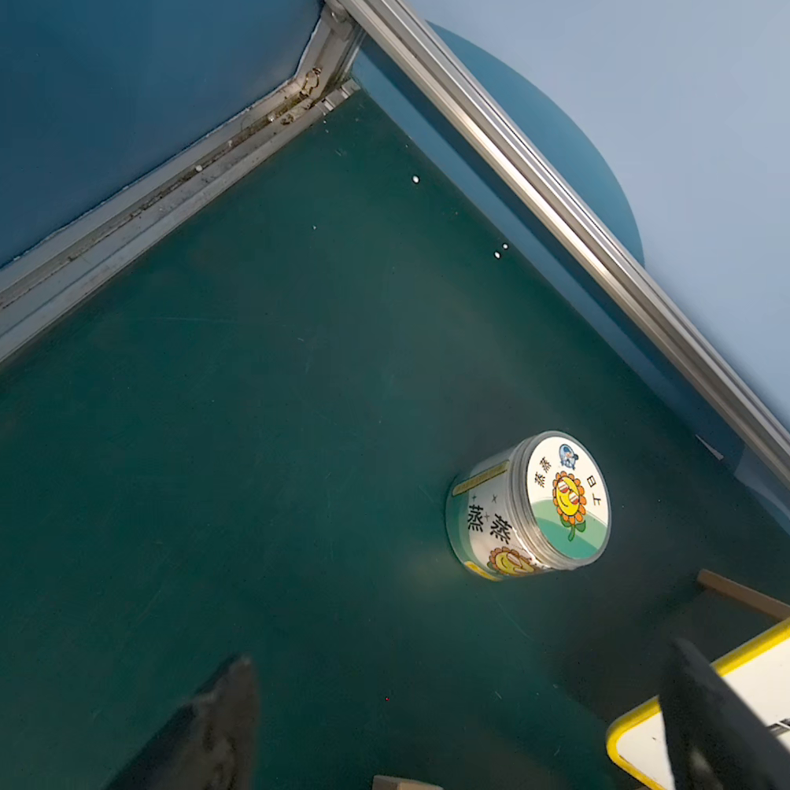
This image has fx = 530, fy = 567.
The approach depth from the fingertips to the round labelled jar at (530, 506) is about 185 millimeters.
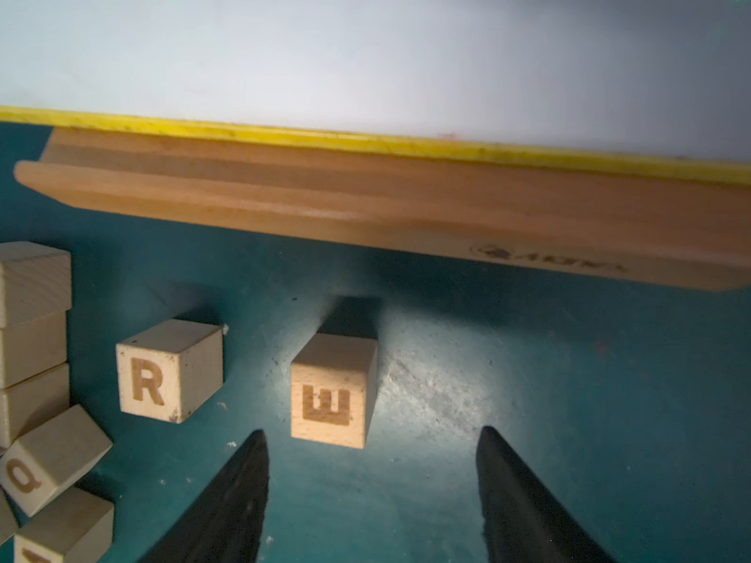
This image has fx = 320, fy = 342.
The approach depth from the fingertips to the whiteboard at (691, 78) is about 15 millimeters.
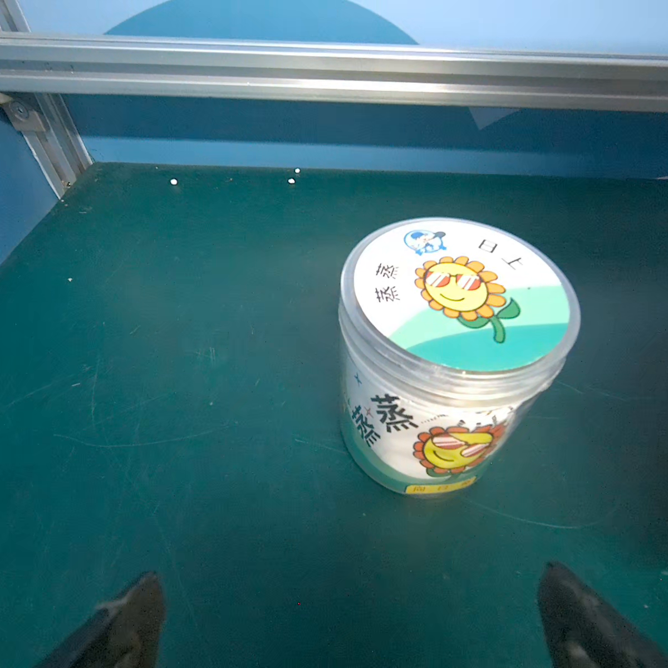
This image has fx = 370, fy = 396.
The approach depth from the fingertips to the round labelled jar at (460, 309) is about 53 millimeters.
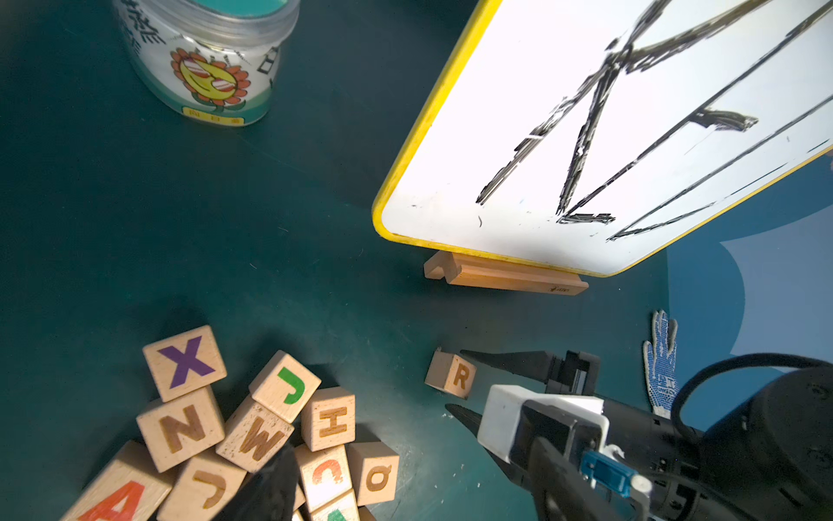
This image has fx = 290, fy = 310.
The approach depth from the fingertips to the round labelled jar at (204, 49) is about 103 millimeters.
